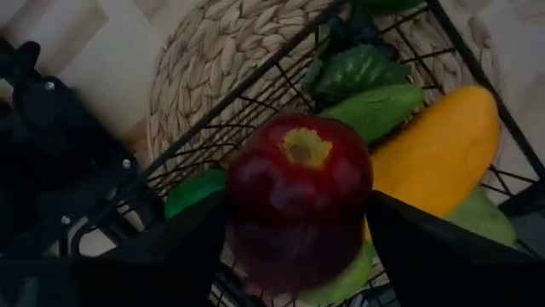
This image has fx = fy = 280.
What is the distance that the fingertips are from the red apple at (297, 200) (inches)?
0.7
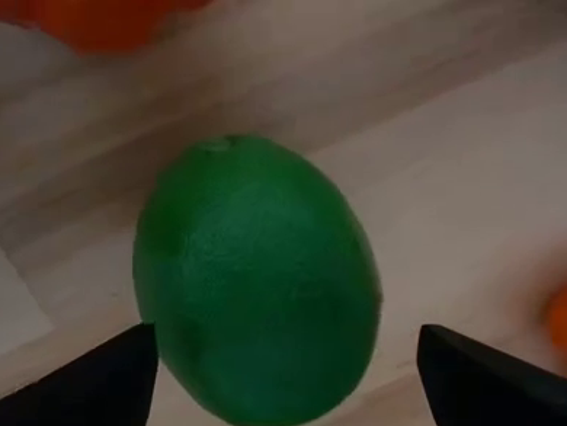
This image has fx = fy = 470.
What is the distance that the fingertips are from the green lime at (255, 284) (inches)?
0.7
